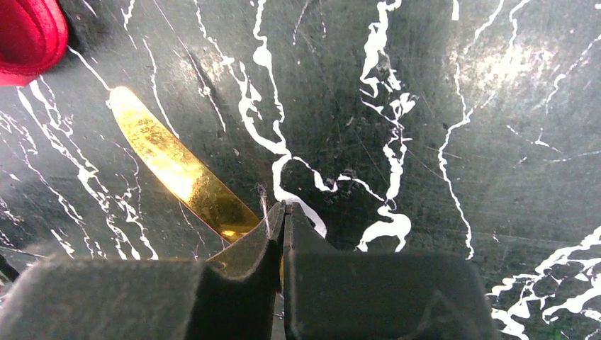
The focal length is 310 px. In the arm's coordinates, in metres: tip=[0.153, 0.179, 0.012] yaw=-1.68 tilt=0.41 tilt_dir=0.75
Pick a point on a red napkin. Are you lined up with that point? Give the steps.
Red napkin: at (34, 35)
Going straight down, the gripper lands at: (287, 204)
Gap right in the image: about -0.112 m
Gap up in the image: about 0.073 m
Image right, in the arm's axes = (cos(yaw), sin(yaw)) = (cos(-1.68), sin(-1.68)) = (-0.109, -0.994)
Image up, in the arm's axes = (-sin(yaw), cos(yaw)) = (0.994, -0.109)
Move = gap right * image right + gap up * image up = -0.112 * (-0.109, -0.994) + 0.073 * (0.994, -0.109) = (0.085, 0.103) m
New position = tip + move = (0.153, 0.179) + (0.085, 0.103) = (0.238, 0.282) m
Distance to move = sqrt(0.085^2 + 0.103^2) = 0.134 m
Lined up (within 0.02 m)? 0.134 >= 0.02, so no
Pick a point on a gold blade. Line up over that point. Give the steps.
Gold blade: at (184, 175)
Going straight down, the gripper lands at: (287, 204)
Gap right in the image: about -0.052 m
Gap up in the image: about 0.010 m
Image right, in the arm's axes = (cos(yaw), sin(yaw)) = (cos(-1.68), sin(-1.68)) = (-0.109, -0.994)
Image up, in the arm's axes = (-sin(yaw), cos(yaw)) = (0.994, -0.109)
Move = gap right * image right + gap up * image up = -0.052 * (-0.109, -0.994) + 0.010 * (0.994, -0.109) = (0.016, 0.051) m
New position = tip + move = (0.153, 0.179) + (0.016, 0.051) = (0.169, 0.230) m
Distance to move = sqrt(0.016^2 + 0.051^2) = 0.053 m
Lined up to begin with (within 0.02 m)? 0.053 >= 0.02, so no
